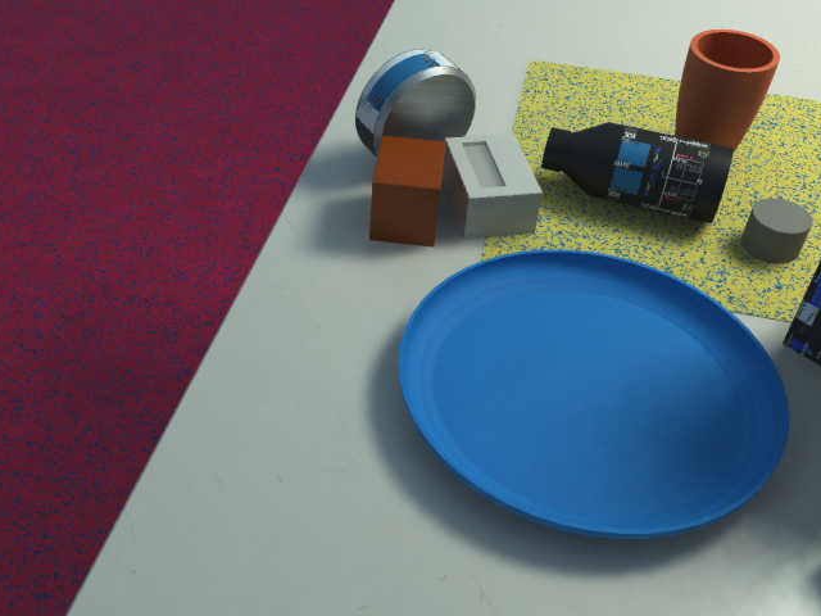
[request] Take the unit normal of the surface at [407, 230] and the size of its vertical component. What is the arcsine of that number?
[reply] 0 deg
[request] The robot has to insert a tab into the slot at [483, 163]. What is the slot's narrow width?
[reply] 1.8 centimeters
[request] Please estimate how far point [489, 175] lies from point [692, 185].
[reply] 13.3 centimeters
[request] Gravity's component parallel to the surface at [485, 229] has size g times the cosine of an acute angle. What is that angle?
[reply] 0 deg
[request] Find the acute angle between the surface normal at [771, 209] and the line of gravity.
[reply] 0 deg
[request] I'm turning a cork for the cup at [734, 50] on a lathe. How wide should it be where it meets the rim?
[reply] 5.1 centimeters
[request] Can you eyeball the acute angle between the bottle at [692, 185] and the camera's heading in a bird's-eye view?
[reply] 76 deg
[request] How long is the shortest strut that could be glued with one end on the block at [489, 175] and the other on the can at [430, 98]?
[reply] 1.1 centimeters
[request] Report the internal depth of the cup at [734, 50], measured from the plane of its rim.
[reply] 8.5 centimeters
